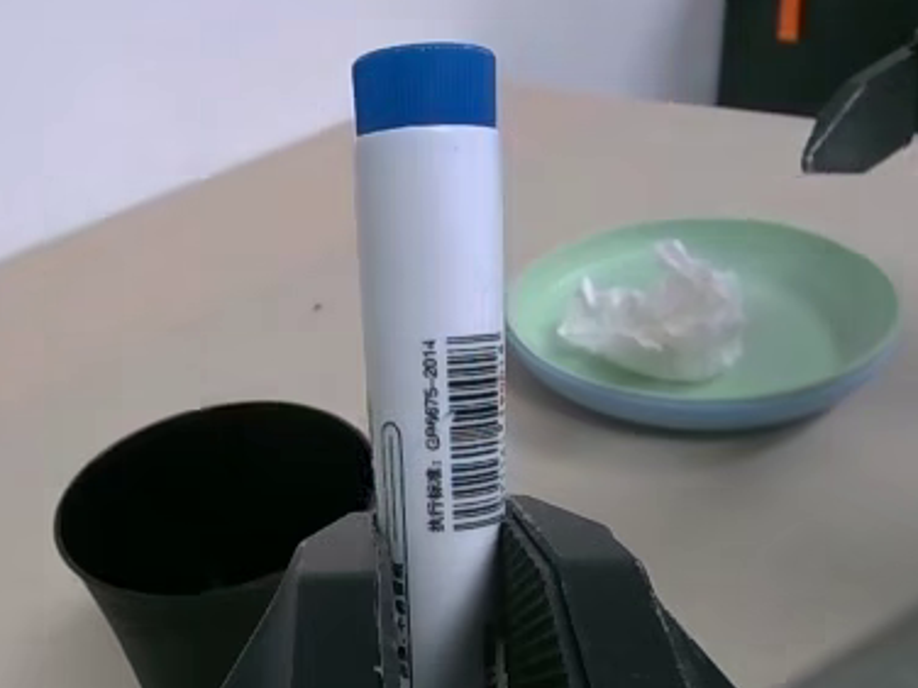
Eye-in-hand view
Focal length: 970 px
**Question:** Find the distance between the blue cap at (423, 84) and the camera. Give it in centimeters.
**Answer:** 8.4 cm

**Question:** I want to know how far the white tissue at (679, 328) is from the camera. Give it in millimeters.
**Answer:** 462 mm

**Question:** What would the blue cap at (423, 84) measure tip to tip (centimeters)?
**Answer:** 1.3 cm

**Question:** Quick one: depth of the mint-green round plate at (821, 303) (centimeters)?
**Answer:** 48.4 cm

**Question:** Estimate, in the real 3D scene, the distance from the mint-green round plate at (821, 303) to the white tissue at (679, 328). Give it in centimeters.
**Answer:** 8.4 cm

